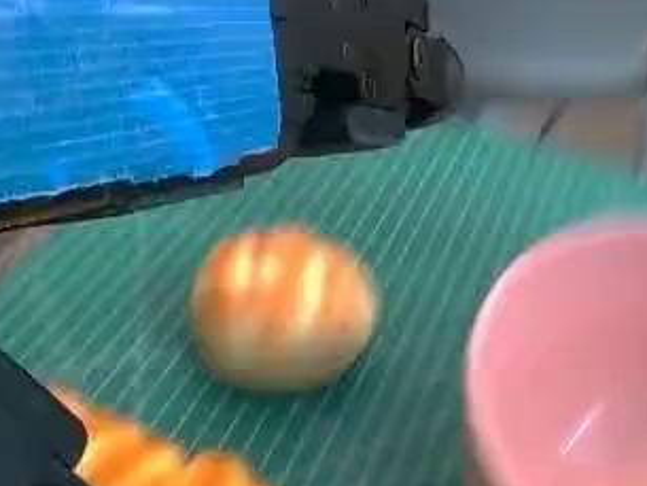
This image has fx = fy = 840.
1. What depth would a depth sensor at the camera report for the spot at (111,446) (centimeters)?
27.9 centimeters.
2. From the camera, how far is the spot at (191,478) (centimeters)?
27.5 centimeters.
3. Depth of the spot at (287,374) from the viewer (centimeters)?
33.5 centimeters.
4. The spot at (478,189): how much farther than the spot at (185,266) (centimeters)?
6.8 centimeters.
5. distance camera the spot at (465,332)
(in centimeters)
37.9 centimeters.
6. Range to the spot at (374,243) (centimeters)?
41.8 centimeters.
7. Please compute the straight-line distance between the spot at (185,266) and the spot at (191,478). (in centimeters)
13.7 centimeters.
